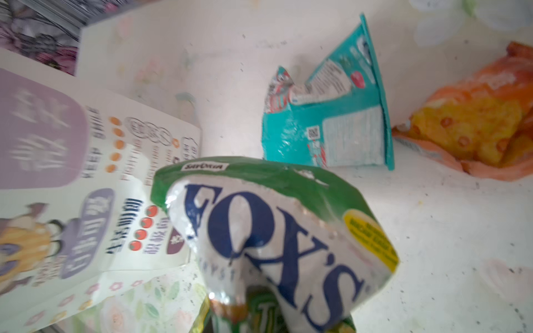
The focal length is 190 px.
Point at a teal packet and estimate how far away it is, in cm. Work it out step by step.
Position in the image: (326, 123)
Endpoints: (265, 104), (384, 91)
Apparent span = √((384 - 265)² + (104 - 91)²) = 120 px
Actual span ≈ 11.3 cm
Depth = focal length × actual span / apparent span = 190 × 11.3 / 120 = 17.9 cm
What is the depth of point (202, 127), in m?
0.31
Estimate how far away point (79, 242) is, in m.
0.17
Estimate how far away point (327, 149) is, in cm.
19.6
